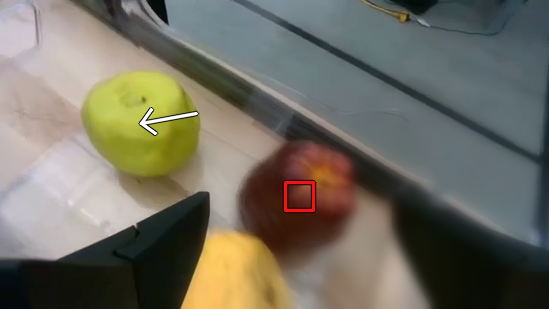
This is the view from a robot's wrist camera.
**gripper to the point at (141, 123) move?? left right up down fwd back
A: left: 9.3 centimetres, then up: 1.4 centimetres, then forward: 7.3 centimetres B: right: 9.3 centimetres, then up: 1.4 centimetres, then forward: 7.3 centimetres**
A

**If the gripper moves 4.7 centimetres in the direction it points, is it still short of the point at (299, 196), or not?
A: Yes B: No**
B

